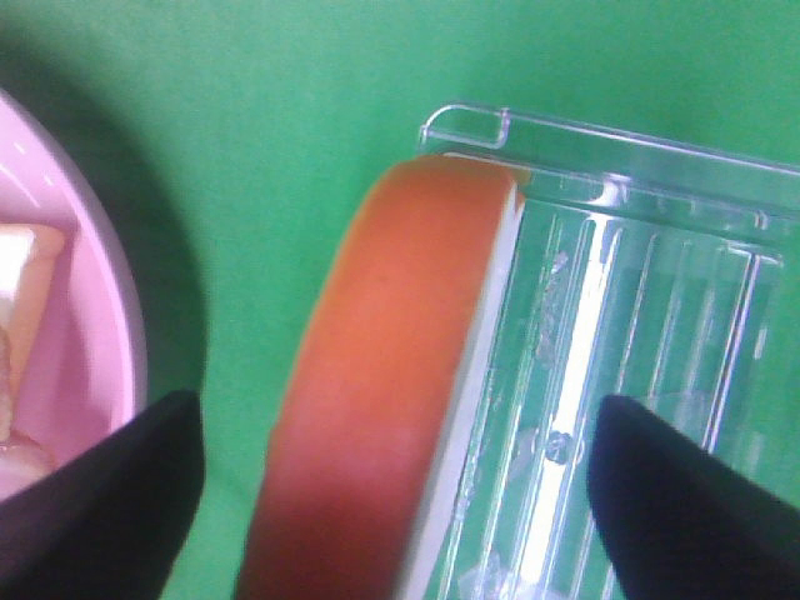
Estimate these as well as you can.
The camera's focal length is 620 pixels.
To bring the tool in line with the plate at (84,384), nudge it left.
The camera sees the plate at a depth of 0.20 metres.
